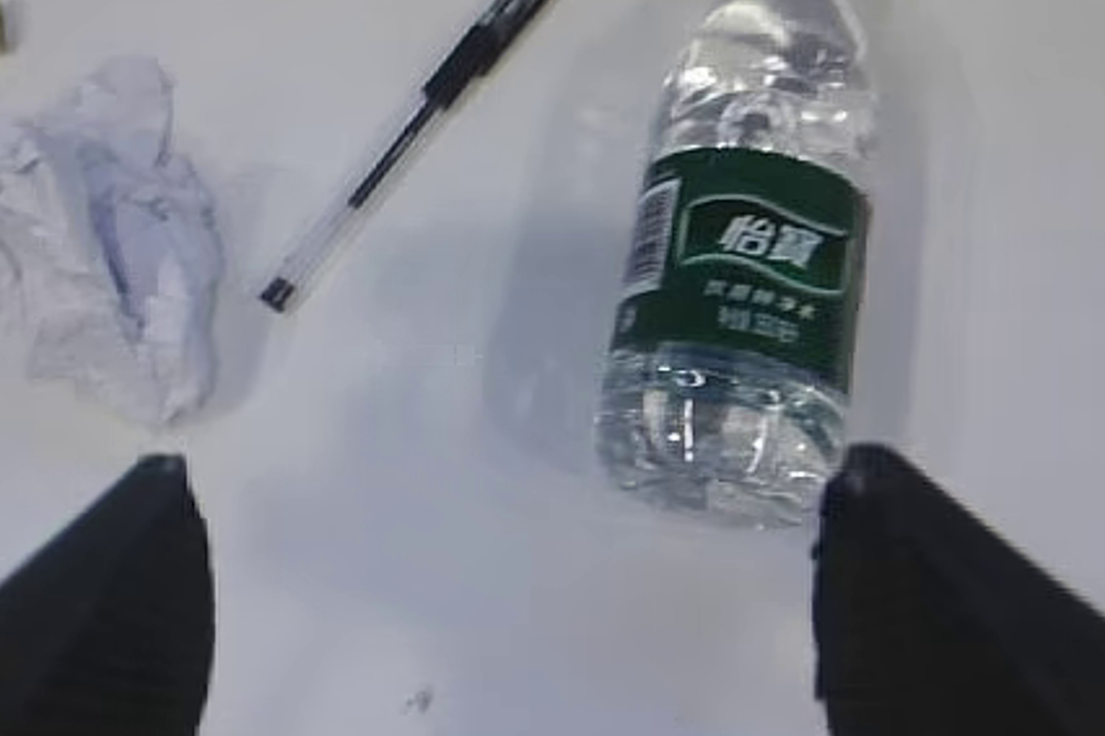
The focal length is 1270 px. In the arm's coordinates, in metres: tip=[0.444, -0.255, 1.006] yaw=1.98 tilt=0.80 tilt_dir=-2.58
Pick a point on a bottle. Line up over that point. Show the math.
Bottle: pixel (761, 257)
Spot straight below the gripper: (622, 620)
Gap right in the image ≈ 0.039 m
Gap up in the image ≈ 0.080 m
Image right, in the arm's axes = (cos(yaw), sin(yaw)) = (cos(1.98), sin(1.98)) = (-0.398, 0.917)
Image up, in the arm's axes = (-sin(yaw), cos(yaw)) = (-0.917, -0.398)
Move = gap right * image right + gap up * image up = 0.039 * (-0.398, 0.917) + 0.080 * (-0.917, -0.398) = (-0.089, 0.004) m
New position = tip + move = (0.444, -0.255) + (-0.089, 0.004) = (0.355, -0.251) m
Distance to move = sqrt((-0.089)^2 + 0.004^2) = 0.089 m
Lined up already (within 0.02 m)? 0.089 >= 0.02, so no
